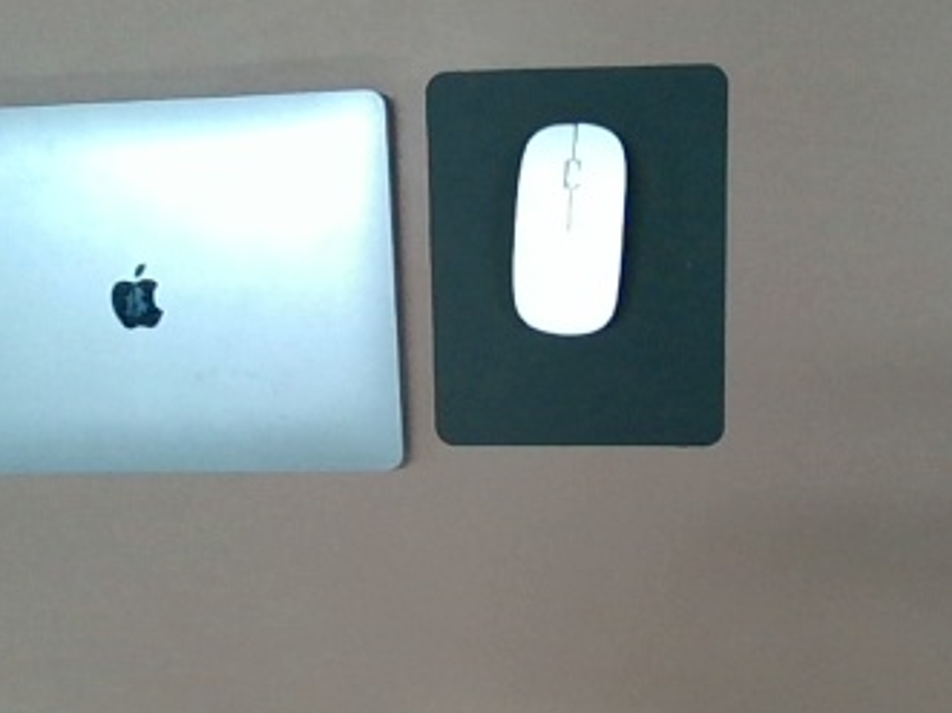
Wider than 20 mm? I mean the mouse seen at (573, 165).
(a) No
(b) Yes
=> b
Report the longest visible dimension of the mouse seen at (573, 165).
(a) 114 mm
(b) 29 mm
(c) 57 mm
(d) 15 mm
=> a
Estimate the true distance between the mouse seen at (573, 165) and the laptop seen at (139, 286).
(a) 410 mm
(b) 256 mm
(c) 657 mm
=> b
